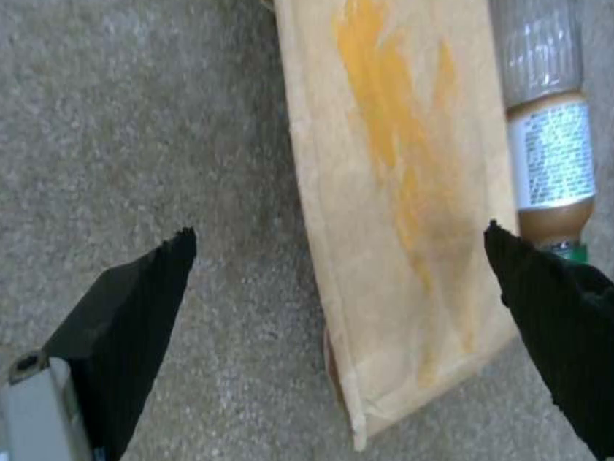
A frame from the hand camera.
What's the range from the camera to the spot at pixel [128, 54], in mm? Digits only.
148
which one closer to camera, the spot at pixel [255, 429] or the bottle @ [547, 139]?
spot at pixel [255, 429]
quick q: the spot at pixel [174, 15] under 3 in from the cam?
Nope.
